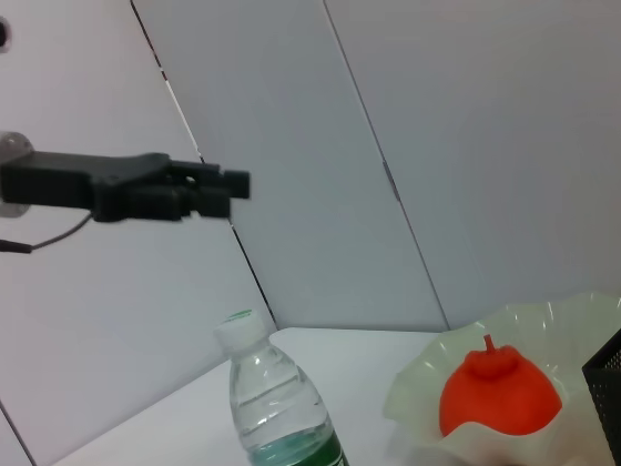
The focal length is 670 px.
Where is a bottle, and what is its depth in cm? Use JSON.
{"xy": [289, 443], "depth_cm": 43.0}
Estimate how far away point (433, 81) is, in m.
0.65
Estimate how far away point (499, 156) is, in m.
0.64
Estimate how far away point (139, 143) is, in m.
0.99
